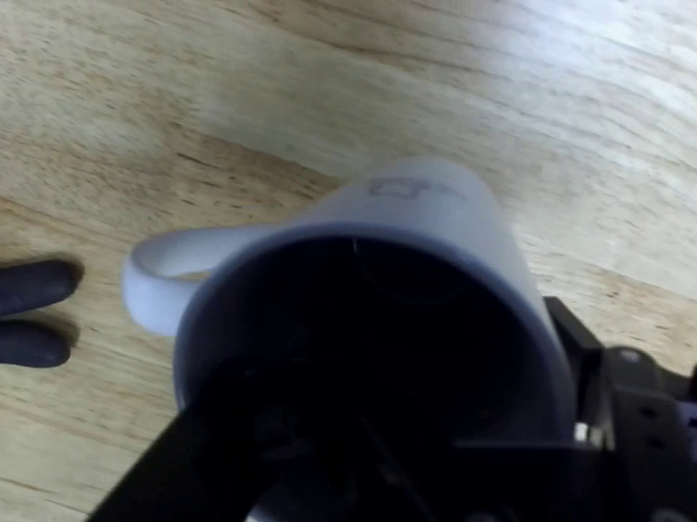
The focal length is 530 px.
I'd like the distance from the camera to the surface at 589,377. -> Maybe 130mm.
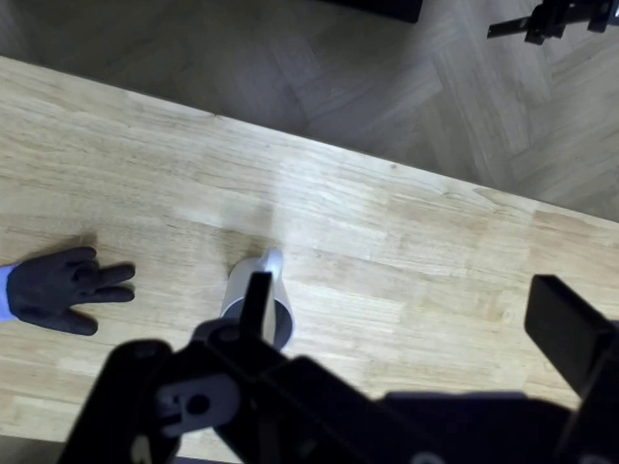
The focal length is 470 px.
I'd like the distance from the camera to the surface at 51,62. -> Maybe 1160mm.
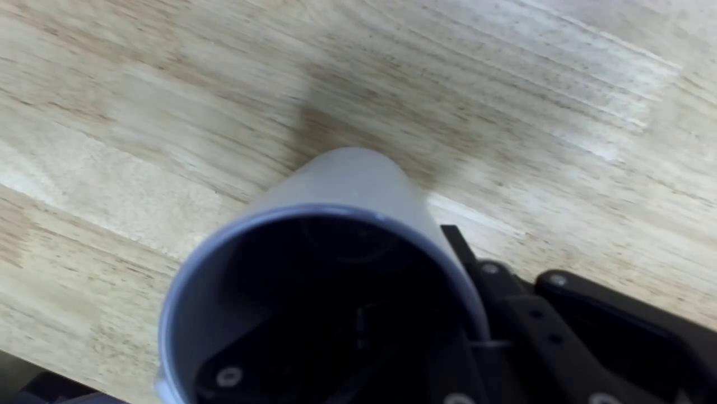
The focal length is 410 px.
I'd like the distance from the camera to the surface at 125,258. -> Maybe 252mm.
